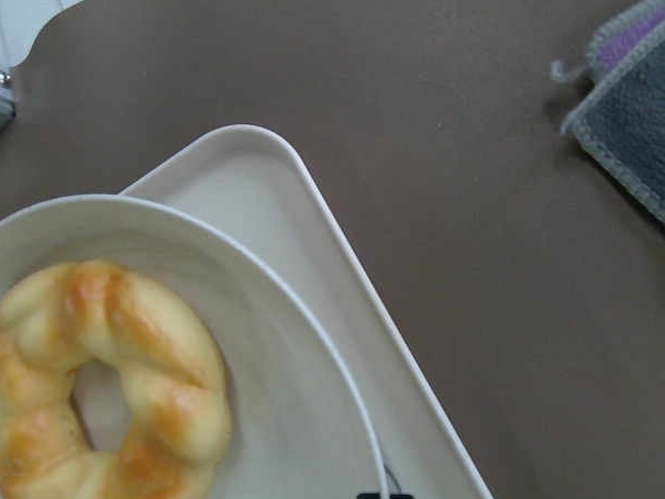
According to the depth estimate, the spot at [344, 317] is 21.2 centimetres from the camera.
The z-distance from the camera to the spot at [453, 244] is 20.4 centimetres.
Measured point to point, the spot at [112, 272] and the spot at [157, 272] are 1.7 centimetres apart.
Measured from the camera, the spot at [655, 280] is 18.3 centimetres away.
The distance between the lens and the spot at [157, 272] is 20.5 centimetres.
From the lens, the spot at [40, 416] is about 20.2 centimetres away.
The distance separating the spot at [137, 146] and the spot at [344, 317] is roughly 13.3 centimetres.
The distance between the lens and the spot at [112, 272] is 19.7 centimetres.
